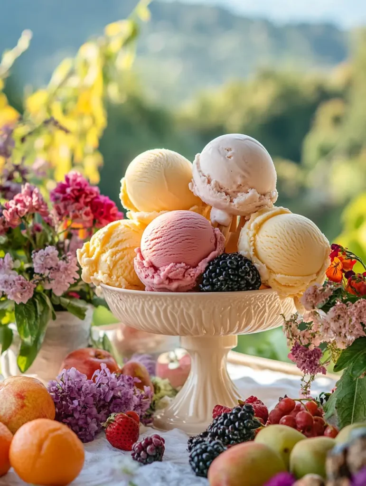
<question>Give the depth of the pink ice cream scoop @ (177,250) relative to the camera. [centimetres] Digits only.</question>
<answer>55.3</answer>
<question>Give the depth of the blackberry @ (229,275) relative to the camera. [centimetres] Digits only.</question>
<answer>53.7</answer>
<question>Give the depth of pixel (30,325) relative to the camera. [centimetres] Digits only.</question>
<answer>62.6</answer>
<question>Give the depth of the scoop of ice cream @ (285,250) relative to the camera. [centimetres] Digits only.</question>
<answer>54.7</answer>
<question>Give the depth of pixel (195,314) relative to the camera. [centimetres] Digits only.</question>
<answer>54.5</answer>
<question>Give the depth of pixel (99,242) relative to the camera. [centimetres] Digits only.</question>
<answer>59.2</answer>
